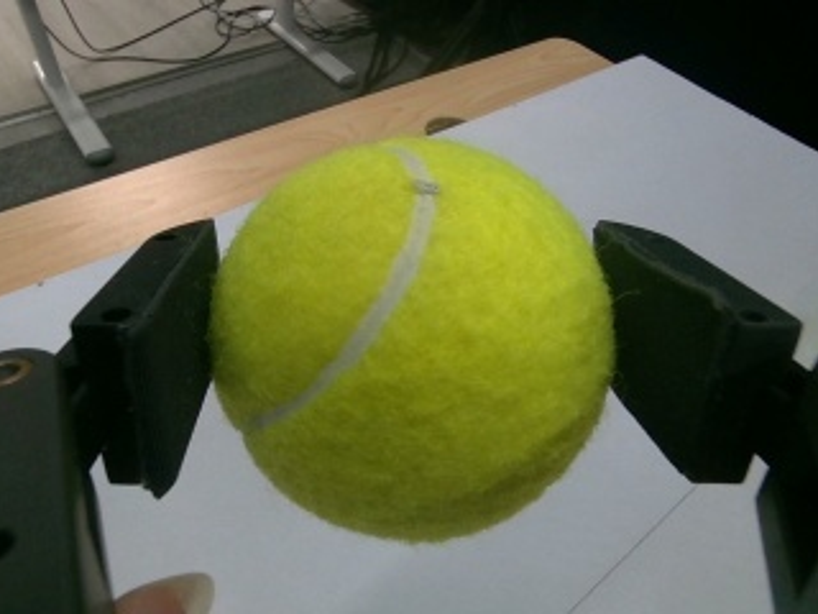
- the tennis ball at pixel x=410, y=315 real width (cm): 5.7
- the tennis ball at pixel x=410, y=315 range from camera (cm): 6.2
